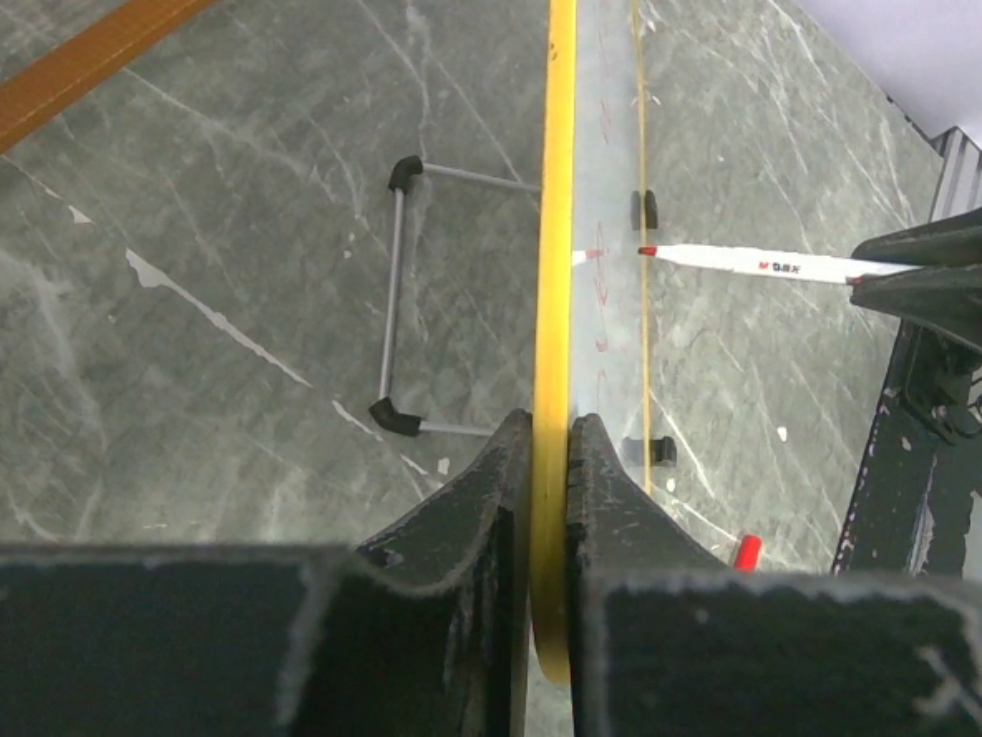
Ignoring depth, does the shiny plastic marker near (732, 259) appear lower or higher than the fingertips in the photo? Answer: higher
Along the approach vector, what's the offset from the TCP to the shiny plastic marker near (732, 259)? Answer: 110 millimeters
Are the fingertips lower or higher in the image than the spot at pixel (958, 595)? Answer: higher
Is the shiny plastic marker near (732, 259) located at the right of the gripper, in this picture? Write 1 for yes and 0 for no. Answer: 1
